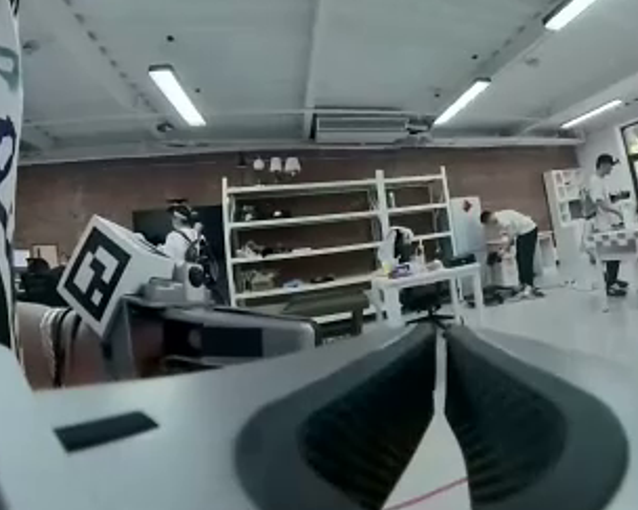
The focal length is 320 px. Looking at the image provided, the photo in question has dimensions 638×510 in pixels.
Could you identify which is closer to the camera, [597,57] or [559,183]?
[597,57]

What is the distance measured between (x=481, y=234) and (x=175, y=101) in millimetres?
4487

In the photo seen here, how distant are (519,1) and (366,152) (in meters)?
3.381

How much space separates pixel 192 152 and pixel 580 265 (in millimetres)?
6818

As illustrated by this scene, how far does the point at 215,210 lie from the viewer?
4696 millimetres

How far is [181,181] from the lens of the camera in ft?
16.143

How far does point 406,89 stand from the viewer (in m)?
3.671

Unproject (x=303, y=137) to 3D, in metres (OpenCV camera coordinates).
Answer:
(-0.325, -1.862, 5.044)

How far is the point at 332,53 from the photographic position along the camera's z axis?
9.414ft

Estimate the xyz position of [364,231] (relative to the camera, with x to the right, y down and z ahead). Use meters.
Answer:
(0.674, -0.342, 4.900)

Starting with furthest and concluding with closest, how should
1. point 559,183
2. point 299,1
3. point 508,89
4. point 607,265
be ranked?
point 559,183 → point 508,89 → point 607,265 → point 299,1

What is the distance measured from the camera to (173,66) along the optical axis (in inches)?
119.26

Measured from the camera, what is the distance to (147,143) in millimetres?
4852

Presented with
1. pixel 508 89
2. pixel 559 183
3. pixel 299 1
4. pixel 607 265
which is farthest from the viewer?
pixel 559 183

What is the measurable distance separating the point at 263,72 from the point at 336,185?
72.77 inches

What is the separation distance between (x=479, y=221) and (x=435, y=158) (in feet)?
4.310

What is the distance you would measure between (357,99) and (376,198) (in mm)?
1533

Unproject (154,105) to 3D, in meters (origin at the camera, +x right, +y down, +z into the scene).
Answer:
(-2.246, -1.753, 3.909)

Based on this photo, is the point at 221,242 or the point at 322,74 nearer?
the point at 322,74

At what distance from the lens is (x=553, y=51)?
2.400 m

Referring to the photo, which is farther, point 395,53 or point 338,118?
point 338,118

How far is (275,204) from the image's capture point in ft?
15.945

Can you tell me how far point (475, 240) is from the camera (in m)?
4.569
